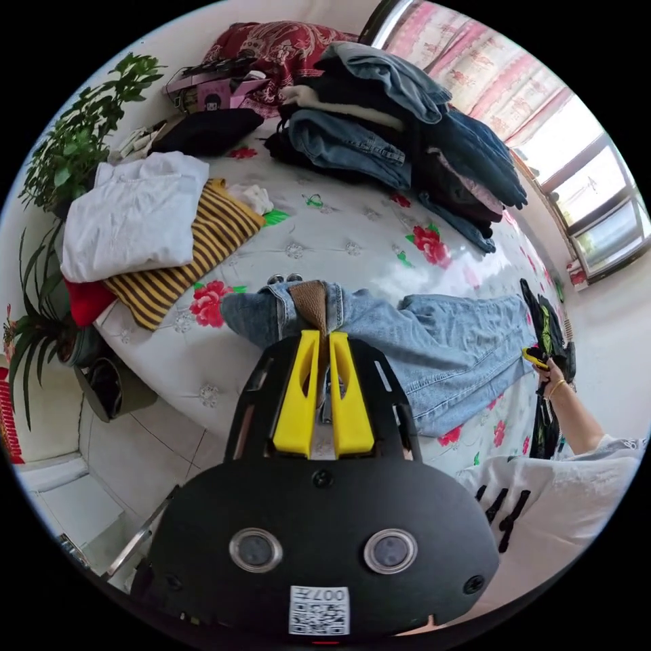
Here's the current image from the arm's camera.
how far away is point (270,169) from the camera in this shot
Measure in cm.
Roughly 43.8 centimetres from the viewpoint.
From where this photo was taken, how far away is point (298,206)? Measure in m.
Point (298,206) sits about 0.423 metres away.
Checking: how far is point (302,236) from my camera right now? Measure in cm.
Point (302,236) sits about 40.3 centimetres away.
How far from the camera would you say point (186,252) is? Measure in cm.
About 23.8 centimetres.
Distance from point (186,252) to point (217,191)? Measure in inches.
Just about 7.6 inches.
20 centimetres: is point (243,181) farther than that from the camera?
Yes
